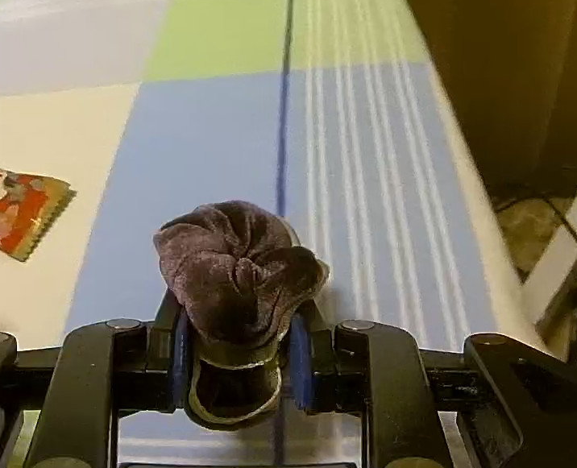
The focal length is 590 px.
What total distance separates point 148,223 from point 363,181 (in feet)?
0.290

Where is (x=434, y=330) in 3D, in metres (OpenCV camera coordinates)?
(0.049, 0.033, 0.198)

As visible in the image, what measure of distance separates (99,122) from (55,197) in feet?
0.189

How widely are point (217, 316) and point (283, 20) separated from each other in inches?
10.13

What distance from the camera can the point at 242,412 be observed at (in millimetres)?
127

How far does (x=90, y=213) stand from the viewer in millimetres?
242

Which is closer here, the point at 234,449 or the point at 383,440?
the point at 383,440

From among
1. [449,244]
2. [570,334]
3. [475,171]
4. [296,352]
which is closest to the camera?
[296,352]

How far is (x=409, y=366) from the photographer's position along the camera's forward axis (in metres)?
0.086

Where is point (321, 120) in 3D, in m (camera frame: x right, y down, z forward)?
(0.016, -0.052, 0.273)

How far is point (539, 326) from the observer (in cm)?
49.7

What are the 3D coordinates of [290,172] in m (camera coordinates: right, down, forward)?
(0.001, -0.026, 0.252)

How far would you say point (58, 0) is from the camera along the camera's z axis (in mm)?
379

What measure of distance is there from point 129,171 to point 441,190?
133 millimetres

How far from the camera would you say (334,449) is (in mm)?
173

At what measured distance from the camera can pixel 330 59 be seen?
0.304 metres

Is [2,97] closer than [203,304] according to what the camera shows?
No

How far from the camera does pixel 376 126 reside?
268mm

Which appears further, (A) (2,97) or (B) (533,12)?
(B) (533,12)

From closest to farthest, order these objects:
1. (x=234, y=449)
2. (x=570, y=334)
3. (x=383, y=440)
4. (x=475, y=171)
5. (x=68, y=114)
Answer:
(x=383, y=440) < (x=234, y=449) < (x=475, y=171) < (x=68, y=114) < (x=570, y=334)

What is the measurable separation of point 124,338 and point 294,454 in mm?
94

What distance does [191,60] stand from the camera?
1.023 ft

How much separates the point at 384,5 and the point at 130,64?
154 mm
